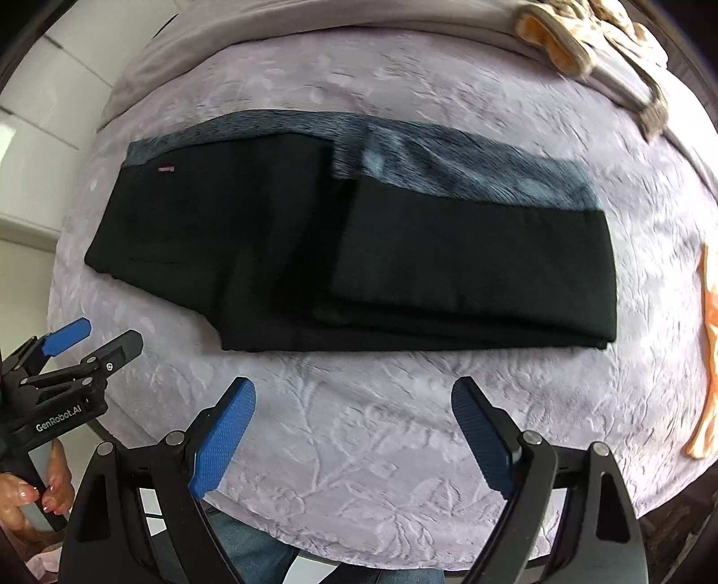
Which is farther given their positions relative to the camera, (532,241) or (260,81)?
(260,81)

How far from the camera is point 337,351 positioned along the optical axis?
0.689 feet

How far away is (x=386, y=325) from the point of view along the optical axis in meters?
0.191

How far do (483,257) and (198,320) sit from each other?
0.810 ft

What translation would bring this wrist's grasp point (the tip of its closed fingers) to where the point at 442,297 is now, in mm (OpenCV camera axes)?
(53, -42, 45)

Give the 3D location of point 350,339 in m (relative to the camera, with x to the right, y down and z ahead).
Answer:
(-0.005, 0.025, 0.203)

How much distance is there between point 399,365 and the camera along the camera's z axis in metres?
0.215

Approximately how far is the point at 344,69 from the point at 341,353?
1.083 ft

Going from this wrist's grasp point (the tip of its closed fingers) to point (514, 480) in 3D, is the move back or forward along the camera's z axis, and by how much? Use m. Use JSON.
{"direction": "back", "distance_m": 0.071}

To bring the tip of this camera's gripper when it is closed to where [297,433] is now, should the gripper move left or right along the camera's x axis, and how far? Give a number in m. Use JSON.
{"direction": "left", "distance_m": 0.052}

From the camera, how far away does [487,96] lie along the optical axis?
0.733 feet

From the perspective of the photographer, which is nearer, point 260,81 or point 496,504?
point 496,504

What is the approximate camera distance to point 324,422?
21.4 cm

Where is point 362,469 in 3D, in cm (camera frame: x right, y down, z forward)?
(0.4, 13.5, 20.2)

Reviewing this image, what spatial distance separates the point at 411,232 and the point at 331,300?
72 millimetres

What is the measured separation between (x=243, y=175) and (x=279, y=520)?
321 millimetres

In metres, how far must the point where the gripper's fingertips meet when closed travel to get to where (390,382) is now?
0.090

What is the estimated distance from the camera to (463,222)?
0.187m

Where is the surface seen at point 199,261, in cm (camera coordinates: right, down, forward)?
(-14.3, -4.0, 22.2)

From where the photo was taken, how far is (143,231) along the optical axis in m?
0.243

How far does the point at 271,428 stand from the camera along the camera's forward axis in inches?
8.51

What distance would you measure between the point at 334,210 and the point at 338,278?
6.2 cm

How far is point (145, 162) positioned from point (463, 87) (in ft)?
1.341

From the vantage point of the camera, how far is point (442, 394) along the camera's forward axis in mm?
207
